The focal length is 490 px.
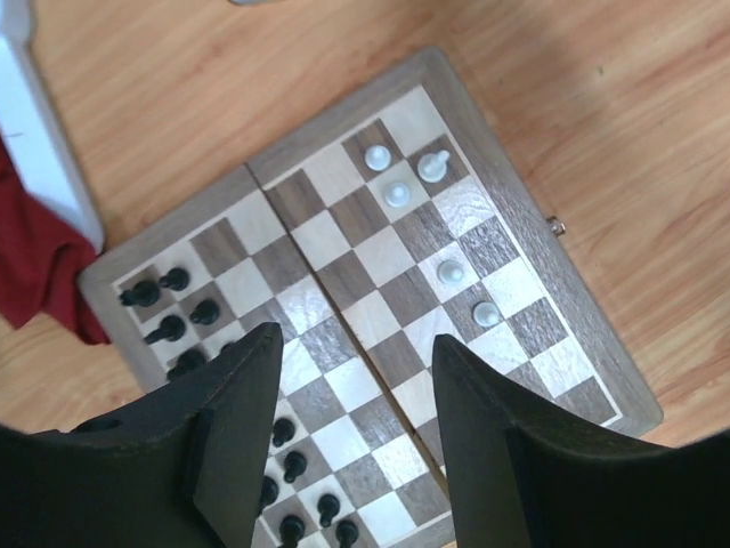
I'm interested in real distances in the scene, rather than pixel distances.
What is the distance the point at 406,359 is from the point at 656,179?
8.23 inches

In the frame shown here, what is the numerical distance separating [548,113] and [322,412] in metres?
0.253

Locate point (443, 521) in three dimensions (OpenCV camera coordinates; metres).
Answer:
(0.053, 0.167, 0.330)

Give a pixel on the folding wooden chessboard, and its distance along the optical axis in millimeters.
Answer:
(383,255), 320 millimeters

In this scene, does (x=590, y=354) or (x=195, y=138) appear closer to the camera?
(x=590, y=354)

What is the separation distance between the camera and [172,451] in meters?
0.064

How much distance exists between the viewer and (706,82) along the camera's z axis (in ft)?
1.084

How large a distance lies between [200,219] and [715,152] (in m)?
0.348

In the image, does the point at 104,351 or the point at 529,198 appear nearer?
the point at 529,198

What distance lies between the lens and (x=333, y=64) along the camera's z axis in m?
0.340

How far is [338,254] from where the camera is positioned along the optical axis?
32.1 cm

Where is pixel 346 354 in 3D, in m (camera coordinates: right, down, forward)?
(-0.013, 0.053, 0.325)

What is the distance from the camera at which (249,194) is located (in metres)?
0.321

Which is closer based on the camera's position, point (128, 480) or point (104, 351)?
point (128, 480)

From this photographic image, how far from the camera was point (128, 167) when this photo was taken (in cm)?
35.1

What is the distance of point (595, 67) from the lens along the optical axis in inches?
13.11

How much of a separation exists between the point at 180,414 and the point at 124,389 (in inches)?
12.82

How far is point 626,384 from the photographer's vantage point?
1.051 ft
